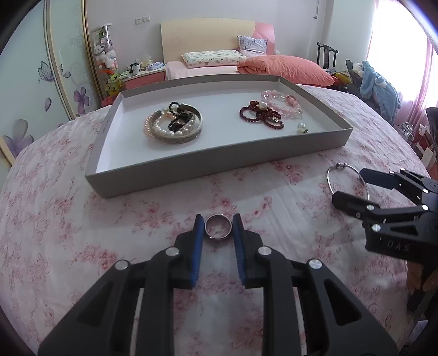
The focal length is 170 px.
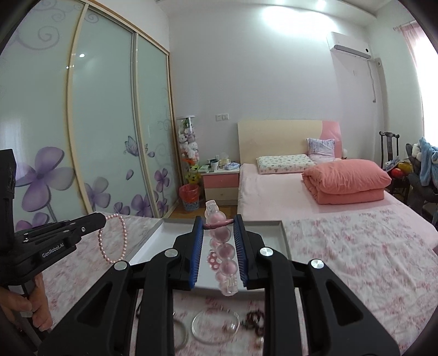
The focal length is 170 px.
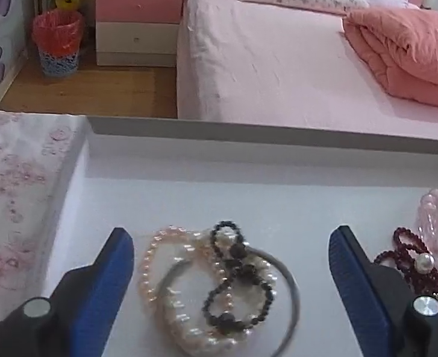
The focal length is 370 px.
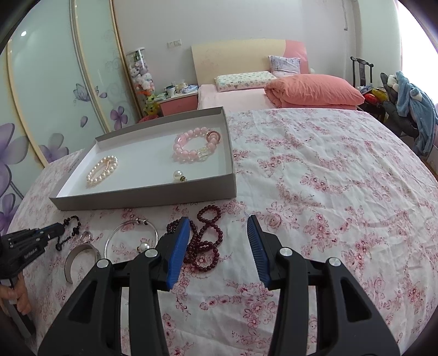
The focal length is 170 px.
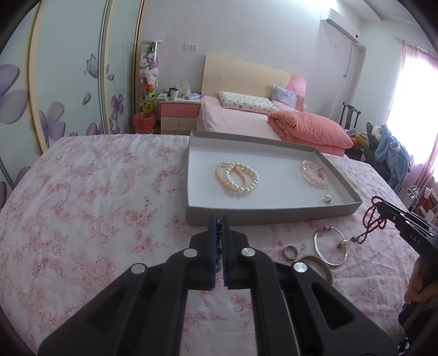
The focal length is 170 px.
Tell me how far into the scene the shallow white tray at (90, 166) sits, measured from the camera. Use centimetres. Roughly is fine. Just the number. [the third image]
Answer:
25
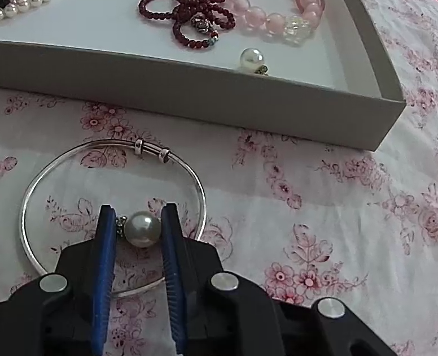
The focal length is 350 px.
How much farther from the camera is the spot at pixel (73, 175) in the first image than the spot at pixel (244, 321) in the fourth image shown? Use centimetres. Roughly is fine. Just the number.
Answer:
7
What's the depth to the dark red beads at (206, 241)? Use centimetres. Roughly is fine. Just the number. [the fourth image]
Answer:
14
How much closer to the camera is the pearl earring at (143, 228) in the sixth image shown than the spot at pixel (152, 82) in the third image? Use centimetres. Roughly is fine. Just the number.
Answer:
164
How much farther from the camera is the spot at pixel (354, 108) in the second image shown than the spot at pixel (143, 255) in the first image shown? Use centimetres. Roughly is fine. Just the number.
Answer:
167
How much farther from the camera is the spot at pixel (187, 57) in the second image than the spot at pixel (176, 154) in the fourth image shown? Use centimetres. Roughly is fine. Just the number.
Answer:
172
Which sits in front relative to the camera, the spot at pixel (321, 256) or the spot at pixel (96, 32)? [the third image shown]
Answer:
spot at pixel (321, 256)
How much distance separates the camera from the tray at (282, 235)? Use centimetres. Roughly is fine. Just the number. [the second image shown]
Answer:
35
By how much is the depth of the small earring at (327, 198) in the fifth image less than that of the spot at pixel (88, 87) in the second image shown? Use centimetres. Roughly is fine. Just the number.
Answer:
54
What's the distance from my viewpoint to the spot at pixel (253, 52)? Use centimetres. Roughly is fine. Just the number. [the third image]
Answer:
114
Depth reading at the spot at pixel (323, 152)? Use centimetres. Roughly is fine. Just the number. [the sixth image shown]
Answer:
16
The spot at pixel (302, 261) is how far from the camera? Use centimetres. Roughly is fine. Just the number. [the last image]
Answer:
13
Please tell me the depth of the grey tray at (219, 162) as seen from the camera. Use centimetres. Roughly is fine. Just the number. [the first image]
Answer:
15
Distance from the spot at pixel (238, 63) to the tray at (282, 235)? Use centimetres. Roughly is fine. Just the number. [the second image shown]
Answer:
230
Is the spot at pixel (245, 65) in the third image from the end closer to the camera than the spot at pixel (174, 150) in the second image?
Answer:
Yes
